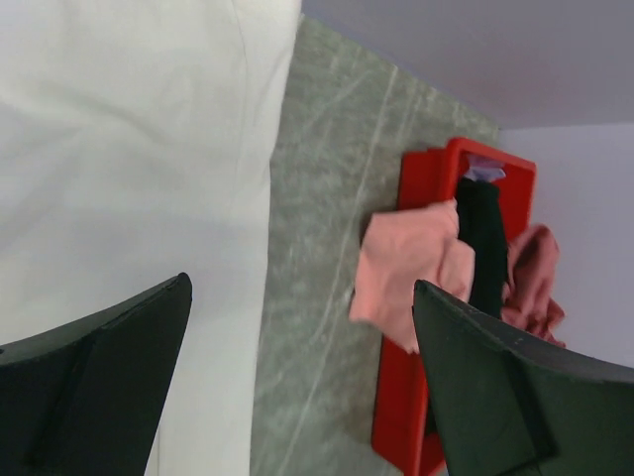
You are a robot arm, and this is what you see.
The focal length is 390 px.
If arms enter from the left and right edges of the photo and the nearer arm always does the grasp, should the right arm take the white cloth @ (140, 106)? Answer: no
Bucketing x into two bins where bin 0 is the right half, which does the part of the white cloth @ (140, 106) fall in, column 0 or column 1? Answer: column 1
